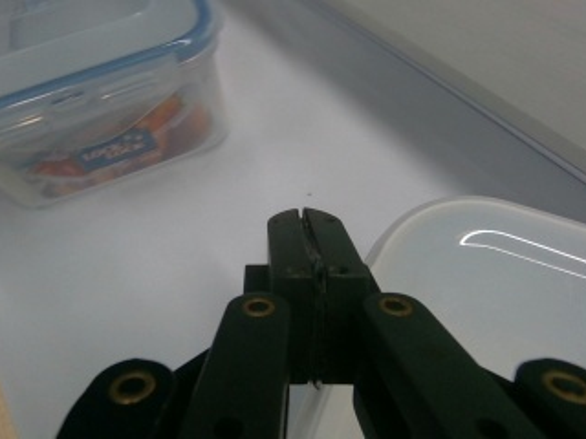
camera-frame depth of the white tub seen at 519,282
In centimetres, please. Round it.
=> Around 17cm
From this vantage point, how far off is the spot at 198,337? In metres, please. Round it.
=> Around 0.16m
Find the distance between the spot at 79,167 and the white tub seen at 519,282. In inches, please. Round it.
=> Around 8in
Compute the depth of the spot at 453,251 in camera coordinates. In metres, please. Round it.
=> Around 0.17m
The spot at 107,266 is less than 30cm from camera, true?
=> Yes
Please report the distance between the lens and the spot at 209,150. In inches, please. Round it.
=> Around 8in
